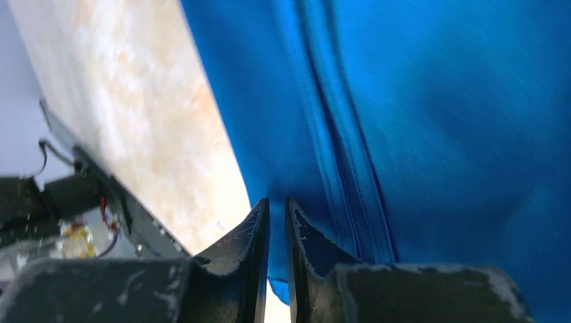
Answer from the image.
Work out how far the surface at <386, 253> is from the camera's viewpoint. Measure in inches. Approx. 4.6 in
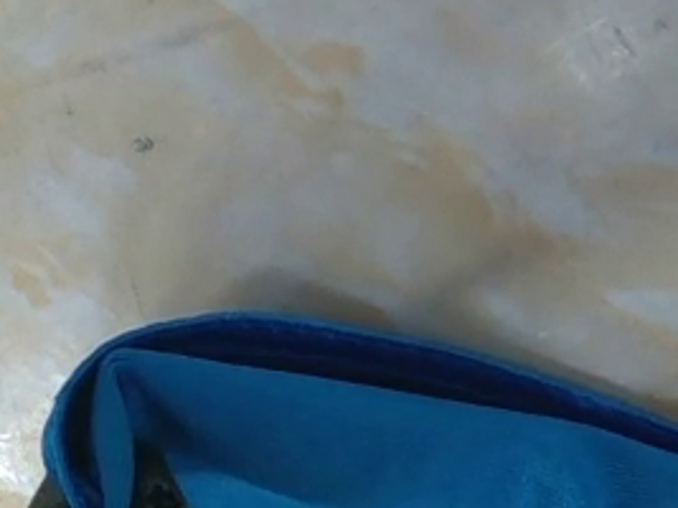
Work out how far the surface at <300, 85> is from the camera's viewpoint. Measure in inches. Approx. 5.2 in
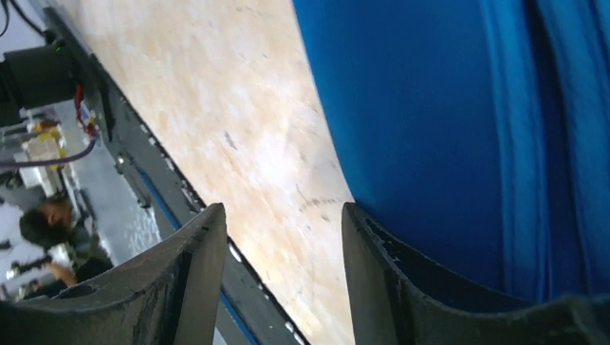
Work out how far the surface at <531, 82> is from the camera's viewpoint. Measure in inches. Approx. 3.4 in
